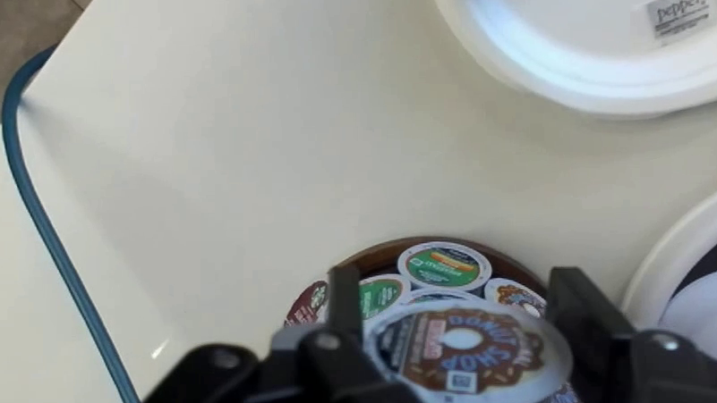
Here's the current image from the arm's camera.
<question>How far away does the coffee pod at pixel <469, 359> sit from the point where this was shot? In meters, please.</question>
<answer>That's 0.158 m.</answer>
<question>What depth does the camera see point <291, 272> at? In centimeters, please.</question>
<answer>Estimated at 42.5 cm.</answer>
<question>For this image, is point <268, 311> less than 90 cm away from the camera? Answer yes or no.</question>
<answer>Yes.</answer>
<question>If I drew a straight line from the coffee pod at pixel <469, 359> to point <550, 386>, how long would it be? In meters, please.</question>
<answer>Straight line: 0.019 m.</answer>
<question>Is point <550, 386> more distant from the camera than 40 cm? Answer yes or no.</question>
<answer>No.</answer>
